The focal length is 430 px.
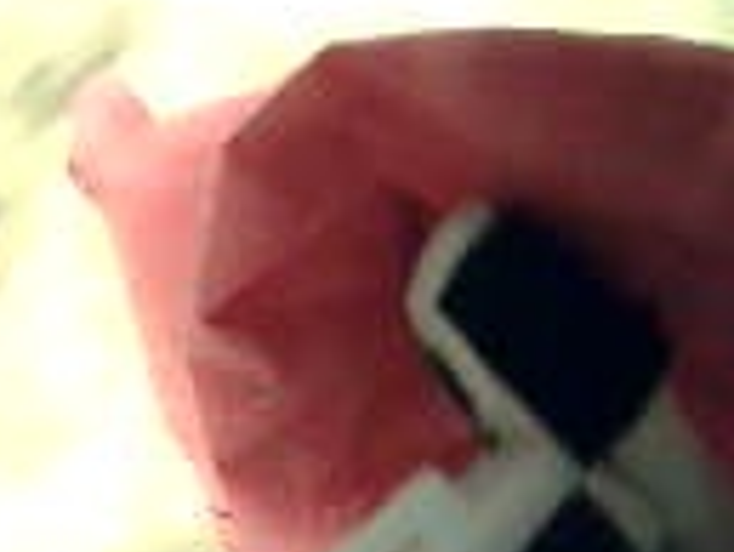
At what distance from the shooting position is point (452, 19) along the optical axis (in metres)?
0.182

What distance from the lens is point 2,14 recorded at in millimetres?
180

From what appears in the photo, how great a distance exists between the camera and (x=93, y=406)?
5.68 inches

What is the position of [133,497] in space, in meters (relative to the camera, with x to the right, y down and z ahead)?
(-0.086, 0.090, 0.139)

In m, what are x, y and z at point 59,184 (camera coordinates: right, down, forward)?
(-0.135, -0.046, 0.160)

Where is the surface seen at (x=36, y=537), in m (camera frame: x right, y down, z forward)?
(-0.136, 0.121, 0.130)

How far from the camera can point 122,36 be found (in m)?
0.175

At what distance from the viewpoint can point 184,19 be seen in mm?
178

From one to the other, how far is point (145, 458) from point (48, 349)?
66mm

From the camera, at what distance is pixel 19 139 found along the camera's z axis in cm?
16.3

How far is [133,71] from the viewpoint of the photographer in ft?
0.562

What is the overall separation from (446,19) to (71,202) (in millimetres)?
186

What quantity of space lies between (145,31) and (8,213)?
0.378ft

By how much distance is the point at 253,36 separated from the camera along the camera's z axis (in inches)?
6.96

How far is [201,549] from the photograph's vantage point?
0.138 meters
